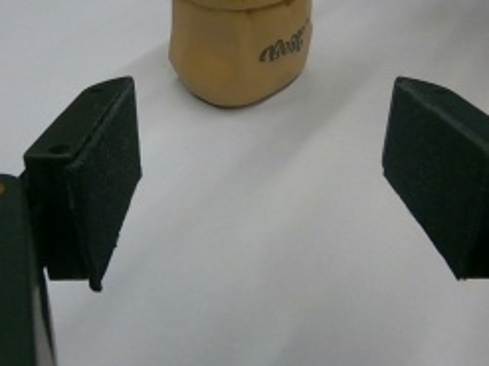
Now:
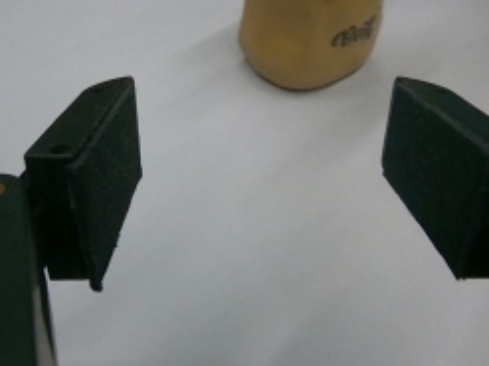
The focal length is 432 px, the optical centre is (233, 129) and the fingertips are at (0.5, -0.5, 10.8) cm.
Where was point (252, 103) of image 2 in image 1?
[190, 122]
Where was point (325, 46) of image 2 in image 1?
[254, 62]
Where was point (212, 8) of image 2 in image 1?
[146, 25]
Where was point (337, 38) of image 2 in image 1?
[265, 53]
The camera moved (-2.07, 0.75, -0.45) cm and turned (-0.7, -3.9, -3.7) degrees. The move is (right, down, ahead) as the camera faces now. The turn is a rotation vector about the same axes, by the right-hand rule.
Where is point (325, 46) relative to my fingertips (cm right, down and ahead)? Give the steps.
Same point in image 1: (254, 62)
Lens distortion: small
Corrected for the turn = (254, 62) rotated by (0.7, 3.9, 3.7) degrees = (288, 59)
Shift in x = 288 - 325 = -37 px
Pixels from centre = 288 - 233 = 55 px
Depth = (focal length * move right - pixels from centre * move ahead) / shift = (432 * (-2.07) - 55 * (-0.45)) / (-37) = (-894.24 - (-24.75)) / (-37) = -869.49 / (-37) = 23.5 cm
Right of the camera = (x - centre x) * depth / focal length = (325 - 233) * 23.5 / 432 = 5.0 cm
Down from the camera = (y - centre y) * depth / focal length = (46 - 129) * 23.5 / 432 = -4.5 cm
From the fingertips = (right, down, depth) - fingertips = (5.0, -4.5, 23.5) - (0.5, -0.5, 10.8) = (4.5, -4.0, 12.7) cm
Would closing now pinch that exact spot? no
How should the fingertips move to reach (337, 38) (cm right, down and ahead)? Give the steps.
Same point in image 1: (265, 53)
Lens distortion: small
Corrected for the turn = (265, 53) rotated by (0.7, 3.9, 3.7) degrees = (300, 50)
Shift in x = 300 - 337 = -37 px
Pixels from centre = 300 - 233 = 67 px
Depth = (focal length * move right - pixels from centre * move ahead) / shift = (432 * (-2.07) - 67 * (-0.45)) / (-37) = (-894.24 - (-30.15)) / (-37) = -864.09 / (-37) = 23.4 cm
Right of the camera = (x - centre x) * depth / focal length = (337 - 233) * 23.4 / 432 = 5.6 cm
Down from the camera = (y - centre y) * depth / focal length = (38 - 129) * 23.4 / 432 = -4.9 cm
From the fingertips = (right, down, depth) - fingertips = (5.6, -4.9, 23.4) - (0.5, -0.5, 10.8) = (5.1, -4.4, 12.6) cm
Would closing now pinch that exact spot? no
